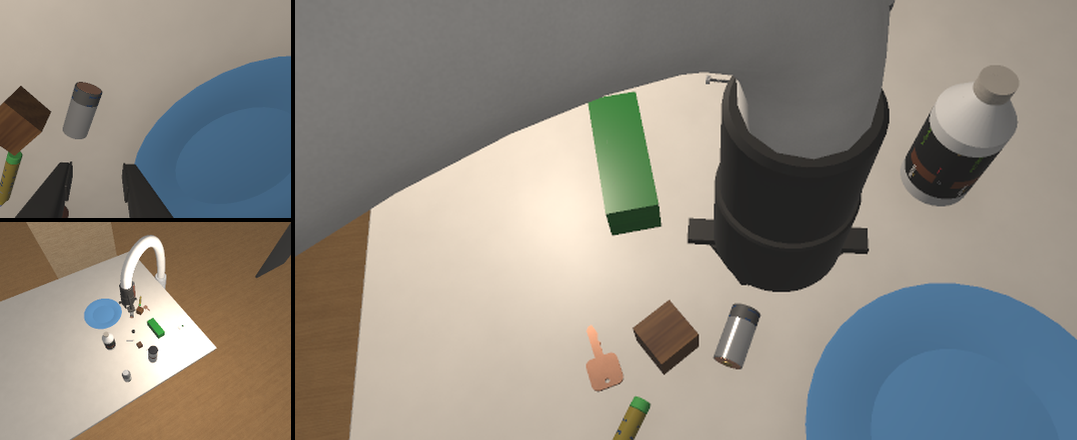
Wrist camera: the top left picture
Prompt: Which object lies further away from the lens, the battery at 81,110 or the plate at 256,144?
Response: That would be the plate.

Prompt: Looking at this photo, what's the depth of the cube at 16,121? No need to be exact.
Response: Approximately 14 centimetres.

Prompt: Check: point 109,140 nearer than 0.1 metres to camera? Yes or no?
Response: no

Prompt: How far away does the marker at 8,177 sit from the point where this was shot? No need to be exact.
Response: The depth is 19 centimetres.

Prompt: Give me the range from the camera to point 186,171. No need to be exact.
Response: The camera is 26 centimetres from point 186,171.

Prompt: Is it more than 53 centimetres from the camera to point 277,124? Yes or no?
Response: no

